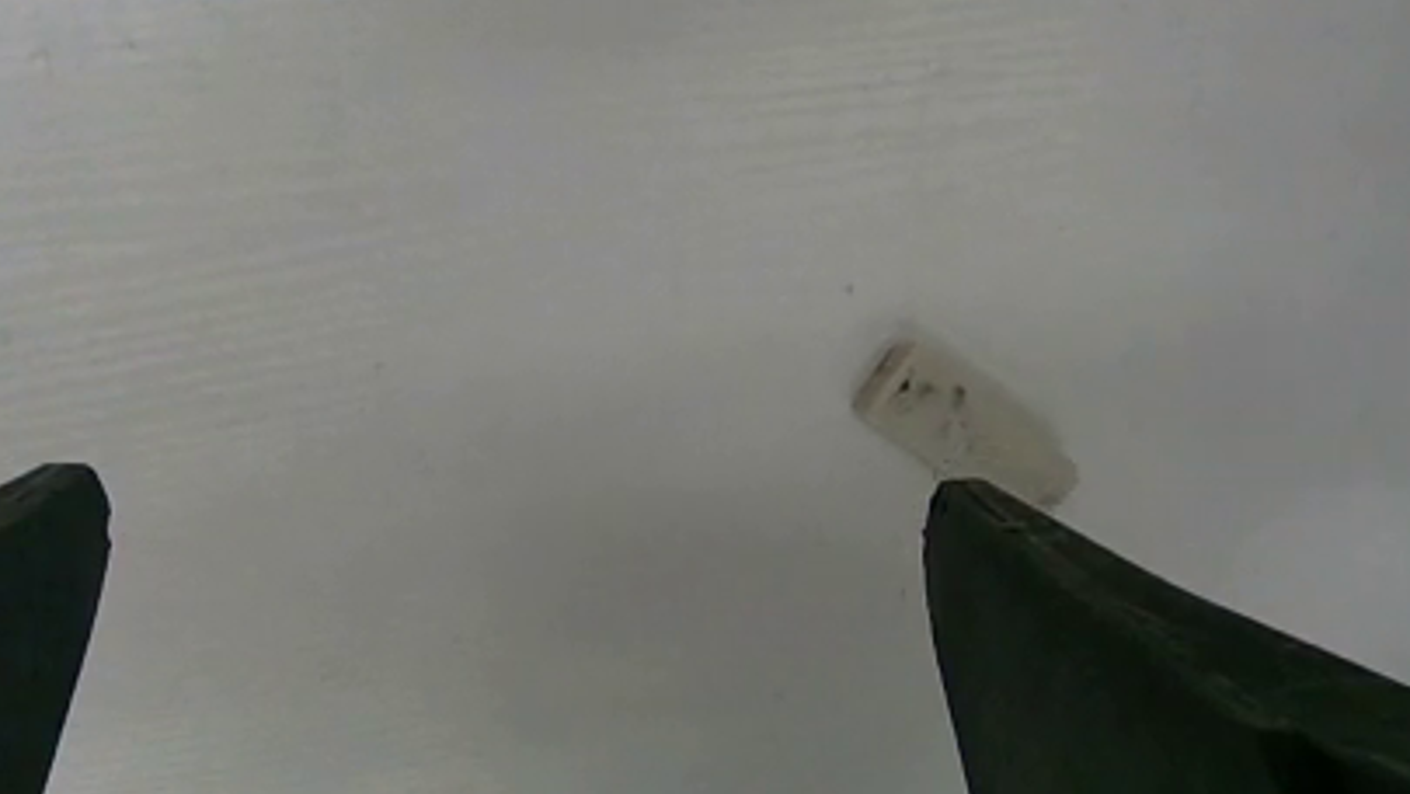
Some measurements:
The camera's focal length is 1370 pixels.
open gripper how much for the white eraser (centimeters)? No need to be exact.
3 centimetres

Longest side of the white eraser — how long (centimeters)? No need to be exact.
6 centimetres

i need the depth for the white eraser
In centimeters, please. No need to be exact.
31 centimetres

